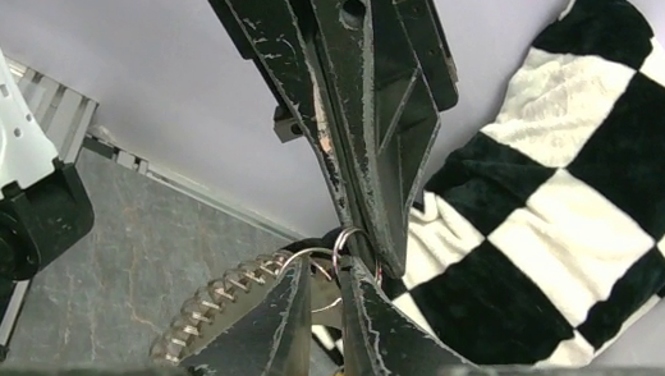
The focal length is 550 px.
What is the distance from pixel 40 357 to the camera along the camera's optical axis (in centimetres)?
47.3

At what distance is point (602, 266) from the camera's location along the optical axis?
0.655m

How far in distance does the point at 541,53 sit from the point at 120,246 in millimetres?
563

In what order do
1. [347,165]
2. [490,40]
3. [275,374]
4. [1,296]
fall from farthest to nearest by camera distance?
[490,40] → [1,296] → [347,165] → [275,374]

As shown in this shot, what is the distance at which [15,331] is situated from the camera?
1.550 ft

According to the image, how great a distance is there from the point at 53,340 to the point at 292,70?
0.430m

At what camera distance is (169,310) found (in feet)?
1.948

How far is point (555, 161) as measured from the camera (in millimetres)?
669

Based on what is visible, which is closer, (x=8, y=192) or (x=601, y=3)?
(x=8, y=192)

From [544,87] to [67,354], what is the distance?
0.617 meters

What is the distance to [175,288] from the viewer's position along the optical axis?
0.617 metres

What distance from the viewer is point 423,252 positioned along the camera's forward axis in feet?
2.282

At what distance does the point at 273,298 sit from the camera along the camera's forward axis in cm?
11.0

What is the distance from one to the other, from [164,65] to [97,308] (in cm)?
31.5

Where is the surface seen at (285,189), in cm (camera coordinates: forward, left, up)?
(84.8, 7.1, -0.4)

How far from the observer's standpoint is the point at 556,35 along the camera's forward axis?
27.32 inches

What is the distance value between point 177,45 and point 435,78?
53.8 cm

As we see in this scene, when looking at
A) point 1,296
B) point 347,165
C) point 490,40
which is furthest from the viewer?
point 490,40

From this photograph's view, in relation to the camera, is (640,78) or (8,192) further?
(640,78)

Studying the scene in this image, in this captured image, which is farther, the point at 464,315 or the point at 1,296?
the point at 464,315

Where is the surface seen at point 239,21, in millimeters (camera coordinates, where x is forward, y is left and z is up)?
(179, 30, 54)

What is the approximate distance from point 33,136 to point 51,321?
0.192 metres

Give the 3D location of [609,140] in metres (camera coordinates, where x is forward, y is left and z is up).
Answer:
(0.652, -0.326, 0.056)
